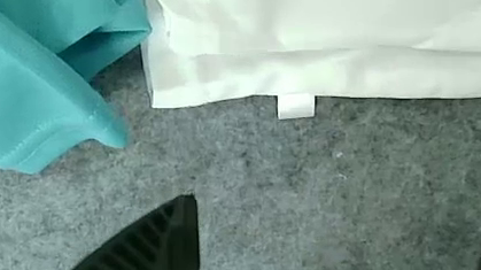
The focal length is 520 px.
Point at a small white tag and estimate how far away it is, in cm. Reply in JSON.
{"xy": [293, 106], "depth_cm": 19.2}
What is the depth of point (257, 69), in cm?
17.8
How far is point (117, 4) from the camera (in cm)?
15.3
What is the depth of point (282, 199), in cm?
21.2
